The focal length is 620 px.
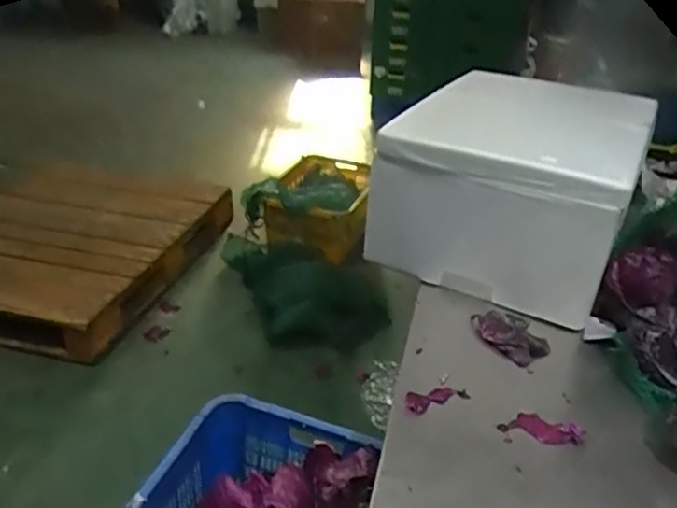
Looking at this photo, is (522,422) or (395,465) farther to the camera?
(522,422)

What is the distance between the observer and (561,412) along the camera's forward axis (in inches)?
33.41

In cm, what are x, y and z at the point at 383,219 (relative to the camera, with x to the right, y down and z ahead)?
(7.9, -6.0, 108.9)

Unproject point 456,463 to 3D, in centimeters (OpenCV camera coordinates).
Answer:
(14.6, 26.0, 76.6)

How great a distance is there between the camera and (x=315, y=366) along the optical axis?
1966mm

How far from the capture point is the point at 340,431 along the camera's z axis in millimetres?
1113

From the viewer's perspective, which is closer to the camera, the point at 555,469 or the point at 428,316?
the point at 555,469

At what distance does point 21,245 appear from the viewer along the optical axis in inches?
85.20

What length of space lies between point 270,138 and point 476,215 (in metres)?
2.038

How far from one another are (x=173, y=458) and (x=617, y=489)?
66.1 centimetres

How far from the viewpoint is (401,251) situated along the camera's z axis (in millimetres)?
1107

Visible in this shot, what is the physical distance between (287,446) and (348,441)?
113 millimetres

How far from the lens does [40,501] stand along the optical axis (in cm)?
149.5

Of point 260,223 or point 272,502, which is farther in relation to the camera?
point 260,223

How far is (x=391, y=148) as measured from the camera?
1015mm

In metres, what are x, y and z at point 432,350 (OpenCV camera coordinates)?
(0.145, 0.148, 0.947)

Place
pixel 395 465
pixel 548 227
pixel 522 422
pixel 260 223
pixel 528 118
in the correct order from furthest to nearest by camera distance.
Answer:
pixel 260 223 → pixel 528 118 → pixel 548 227 → pixel 522 422 → pixel 395 465

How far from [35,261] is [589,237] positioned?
6.174ft

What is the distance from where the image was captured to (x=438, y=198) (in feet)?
3.368

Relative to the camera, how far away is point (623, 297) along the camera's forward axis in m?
0.952

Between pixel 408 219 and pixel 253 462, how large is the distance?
0.536 meters

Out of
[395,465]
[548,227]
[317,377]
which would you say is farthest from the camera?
[317,377]

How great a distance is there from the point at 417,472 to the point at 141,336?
153.4 cm
